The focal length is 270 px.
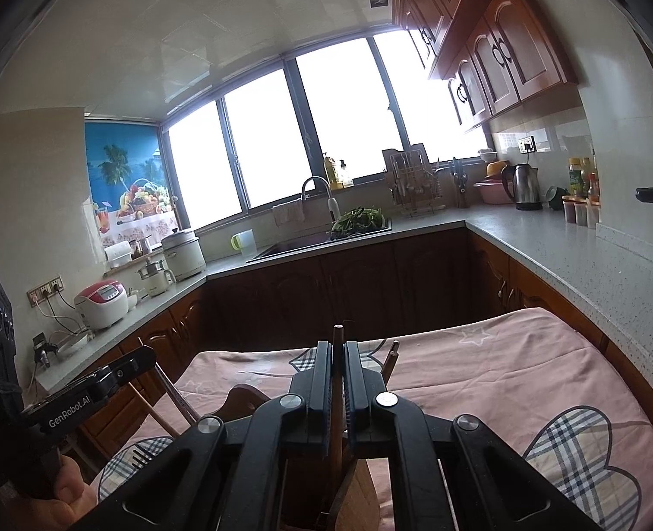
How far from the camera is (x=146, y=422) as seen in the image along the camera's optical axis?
0.361m

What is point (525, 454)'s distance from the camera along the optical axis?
0.165 metres

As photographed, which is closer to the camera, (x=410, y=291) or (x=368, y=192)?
(x=410, y=291)

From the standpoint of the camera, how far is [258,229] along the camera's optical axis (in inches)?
75.41

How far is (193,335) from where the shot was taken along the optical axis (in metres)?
1.266

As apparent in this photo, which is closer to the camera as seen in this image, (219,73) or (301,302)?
(301,302)

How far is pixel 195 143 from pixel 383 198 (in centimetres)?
173.8

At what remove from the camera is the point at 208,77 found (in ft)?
5.325

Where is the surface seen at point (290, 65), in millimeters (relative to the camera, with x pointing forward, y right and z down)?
(1657, -293, -1589)

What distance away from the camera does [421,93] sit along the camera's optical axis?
1.560 m

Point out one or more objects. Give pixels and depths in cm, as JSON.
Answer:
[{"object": "wooden chopstick", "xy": [338, 351], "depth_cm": 11.8}]

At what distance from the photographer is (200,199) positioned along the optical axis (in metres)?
2.172

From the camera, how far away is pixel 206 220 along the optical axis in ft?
7.272

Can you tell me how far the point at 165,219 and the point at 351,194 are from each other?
1.616 m

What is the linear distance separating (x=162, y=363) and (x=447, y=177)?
5.929 feet

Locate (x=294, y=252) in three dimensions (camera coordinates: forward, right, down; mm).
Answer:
(1317, -156, -65)

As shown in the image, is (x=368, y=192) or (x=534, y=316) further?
(x=368, y=192)

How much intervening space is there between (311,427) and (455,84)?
69.23 inches
